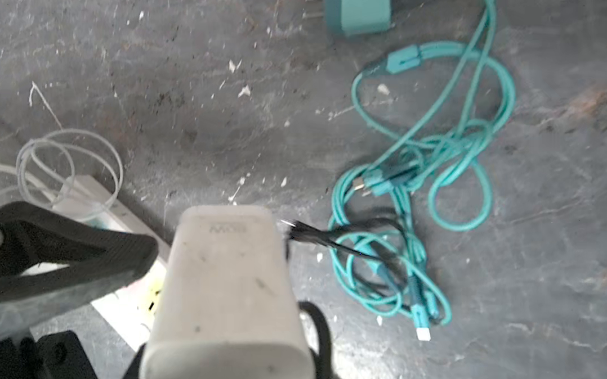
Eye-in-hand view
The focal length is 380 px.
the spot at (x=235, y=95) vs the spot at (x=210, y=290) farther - the spot at (x=235, y=95)
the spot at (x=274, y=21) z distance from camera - 0.309 m
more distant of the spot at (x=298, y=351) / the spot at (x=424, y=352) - the spot at (x=424, y=352)
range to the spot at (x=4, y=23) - 0.368 m
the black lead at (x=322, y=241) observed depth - 0.313 m
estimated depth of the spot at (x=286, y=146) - 0.314 m
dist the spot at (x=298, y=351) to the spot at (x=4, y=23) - 0.501 m
